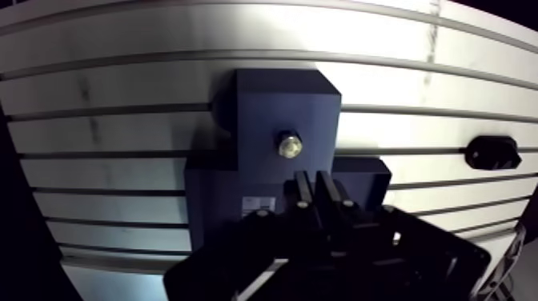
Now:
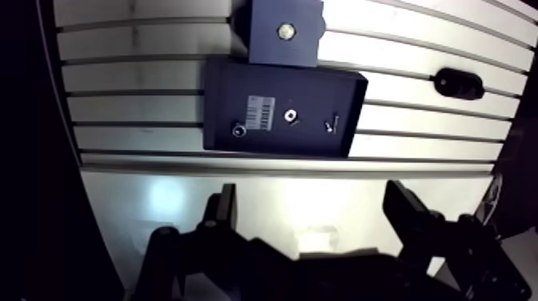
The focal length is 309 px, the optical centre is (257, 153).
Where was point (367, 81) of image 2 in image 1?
[389, 174]
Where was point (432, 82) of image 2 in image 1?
[463, 155]
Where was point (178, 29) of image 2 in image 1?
[146, 120]
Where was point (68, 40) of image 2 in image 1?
[20, 132]
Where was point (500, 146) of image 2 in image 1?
[526, 201]
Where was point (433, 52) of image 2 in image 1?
[466, 120]
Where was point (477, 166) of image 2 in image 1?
[501, 226]
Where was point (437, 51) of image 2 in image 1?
[470, 119]
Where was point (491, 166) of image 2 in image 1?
[516, 222]
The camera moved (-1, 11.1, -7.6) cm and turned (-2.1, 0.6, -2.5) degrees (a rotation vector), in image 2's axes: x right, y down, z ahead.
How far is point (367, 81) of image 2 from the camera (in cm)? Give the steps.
In image 1: (389, 174)
Lens distortion: too large to triangulate
Estimated depth ~ 37.7 cm
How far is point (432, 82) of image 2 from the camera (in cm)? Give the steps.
In image 1: (463, 155)
Lens distortion: too large to triangulate
Estimated depth ~ 41.1 cm
